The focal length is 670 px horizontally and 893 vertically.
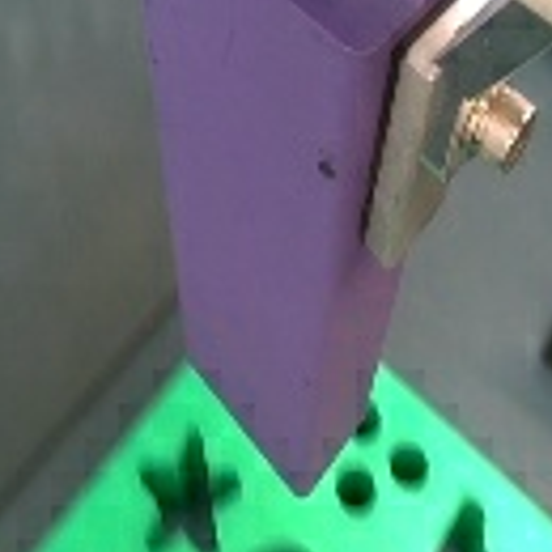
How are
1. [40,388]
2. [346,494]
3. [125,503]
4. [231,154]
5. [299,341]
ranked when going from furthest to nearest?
[40,388]
[346,494]
[125,503]
[299,341]
[231,154]

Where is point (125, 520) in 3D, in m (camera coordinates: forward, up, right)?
(0.354, -0.097, -0.080)

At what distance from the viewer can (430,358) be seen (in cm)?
46.0

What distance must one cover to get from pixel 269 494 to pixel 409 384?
5.23 inches

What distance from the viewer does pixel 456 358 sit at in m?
0.461

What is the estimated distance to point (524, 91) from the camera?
22.75 inches

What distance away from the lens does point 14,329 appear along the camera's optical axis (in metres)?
0.404

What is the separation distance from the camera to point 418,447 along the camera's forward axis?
0.378 meters

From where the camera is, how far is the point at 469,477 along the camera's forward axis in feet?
1.215

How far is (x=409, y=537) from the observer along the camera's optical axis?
0.355m

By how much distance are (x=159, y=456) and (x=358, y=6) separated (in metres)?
0.292

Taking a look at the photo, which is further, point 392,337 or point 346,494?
point 392,337

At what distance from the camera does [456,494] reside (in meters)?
0.366

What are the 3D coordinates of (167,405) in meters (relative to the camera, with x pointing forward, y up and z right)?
(0.384, -0.056, -0.063)

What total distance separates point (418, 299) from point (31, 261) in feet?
0.867

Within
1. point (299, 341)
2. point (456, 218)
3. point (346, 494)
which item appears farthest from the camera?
point (456, 218)

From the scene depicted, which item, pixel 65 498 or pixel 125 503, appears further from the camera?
pixel 65 498

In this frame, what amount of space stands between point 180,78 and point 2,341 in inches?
11.54

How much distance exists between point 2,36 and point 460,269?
33.6cm

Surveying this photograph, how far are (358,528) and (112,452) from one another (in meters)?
0.163

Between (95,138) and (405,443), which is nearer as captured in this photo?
(405,443)

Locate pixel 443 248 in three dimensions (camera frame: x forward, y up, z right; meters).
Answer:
(0.502, 0.016, 0.124)

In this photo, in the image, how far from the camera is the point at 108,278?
439 mm
